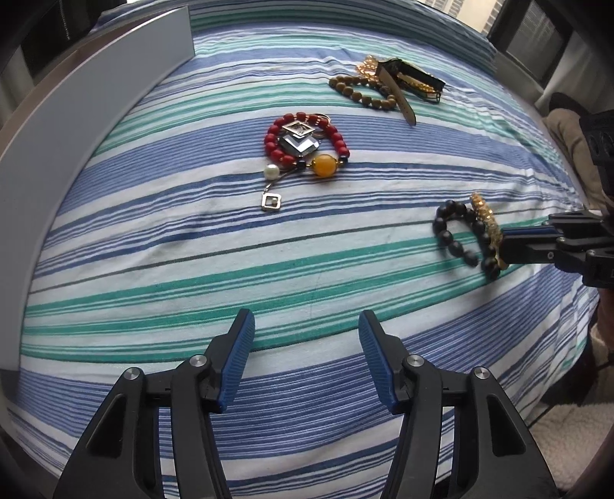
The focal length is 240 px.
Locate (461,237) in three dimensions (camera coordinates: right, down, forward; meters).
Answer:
(0.130, -0.013, 0.166)

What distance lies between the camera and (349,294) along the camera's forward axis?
14.0 centimetres

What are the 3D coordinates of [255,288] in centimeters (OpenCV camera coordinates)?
(-2.9, 2.1, 13.5)

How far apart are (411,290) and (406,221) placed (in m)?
0.05

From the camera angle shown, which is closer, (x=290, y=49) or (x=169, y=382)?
(x=169, y=382)

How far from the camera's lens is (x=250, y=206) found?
15.5cm

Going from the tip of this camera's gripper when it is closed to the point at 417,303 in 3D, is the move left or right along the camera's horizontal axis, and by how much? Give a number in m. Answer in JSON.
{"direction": "right", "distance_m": 0.074}

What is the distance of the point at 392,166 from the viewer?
183 mm

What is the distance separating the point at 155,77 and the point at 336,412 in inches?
15.39

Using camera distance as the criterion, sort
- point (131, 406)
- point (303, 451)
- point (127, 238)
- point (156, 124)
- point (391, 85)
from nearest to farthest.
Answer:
point (131, 406), point (303, 451), point (127, 238), point (156, 124), point (391, 85)

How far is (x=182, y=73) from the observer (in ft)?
0.72

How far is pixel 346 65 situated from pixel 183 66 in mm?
235

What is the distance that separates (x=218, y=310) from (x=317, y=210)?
90mm

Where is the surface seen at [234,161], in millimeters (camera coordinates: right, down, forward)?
(-54, -71, 166)

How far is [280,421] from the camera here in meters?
0.11

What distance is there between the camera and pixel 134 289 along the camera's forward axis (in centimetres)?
12.5

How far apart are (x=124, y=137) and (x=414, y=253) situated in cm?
29.1

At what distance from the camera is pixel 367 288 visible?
14.3 cm

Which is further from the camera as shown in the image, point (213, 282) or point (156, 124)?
point (156, 124)

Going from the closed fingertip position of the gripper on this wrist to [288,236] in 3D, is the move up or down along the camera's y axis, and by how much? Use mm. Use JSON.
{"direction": "up", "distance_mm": 46}

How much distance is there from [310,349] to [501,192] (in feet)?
0.86

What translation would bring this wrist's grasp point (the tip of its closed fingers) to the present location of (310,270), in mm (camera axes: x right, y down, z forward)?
(3, -25, 13)

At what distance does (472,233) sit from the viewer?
0.554 feet

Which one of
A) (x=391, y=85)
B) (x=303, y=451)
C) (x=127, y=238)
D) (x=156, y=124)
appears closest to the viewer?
(x=303, y=451)

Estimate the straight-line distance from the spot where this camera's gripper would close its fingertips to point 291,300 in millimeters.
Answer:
12

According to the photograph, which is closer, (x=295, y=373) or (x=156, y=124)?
(x=295, y=373)

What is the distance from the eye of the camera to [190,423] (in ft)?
0.16
